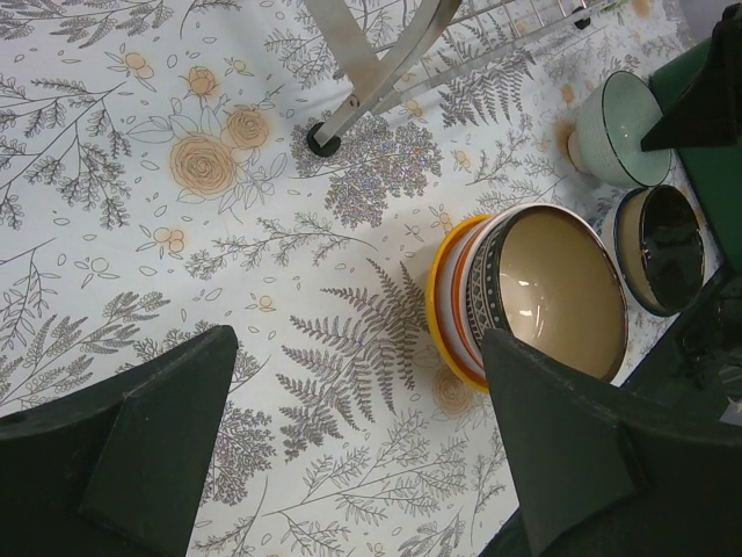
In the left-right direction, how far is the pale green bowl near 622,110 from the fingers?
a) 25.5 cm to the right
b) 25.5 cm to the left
a
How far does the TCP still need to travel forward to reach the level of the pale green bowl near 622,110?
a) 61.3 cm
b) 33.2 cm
b
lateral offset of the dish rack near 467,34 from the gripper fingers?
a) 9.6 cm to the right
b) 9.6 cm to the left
a
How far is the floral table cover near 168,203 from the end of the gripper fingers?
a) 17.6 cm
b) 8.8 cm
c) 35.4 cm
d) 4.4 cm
a
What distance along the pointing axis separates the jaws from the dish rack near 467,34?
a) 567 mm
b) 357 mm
b
